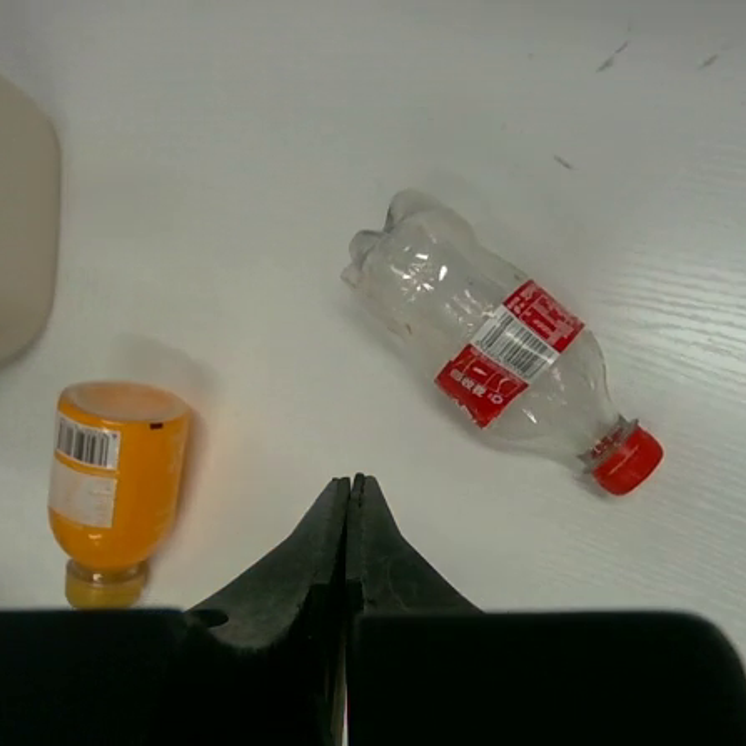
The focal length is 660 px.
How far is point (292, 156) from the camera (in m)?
0.37
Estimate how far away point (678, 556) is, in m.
0.29
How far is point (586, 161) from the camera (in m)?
0.32
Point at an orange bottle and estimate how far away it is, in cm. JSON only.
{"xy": [119, 429], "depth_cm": 30.9}
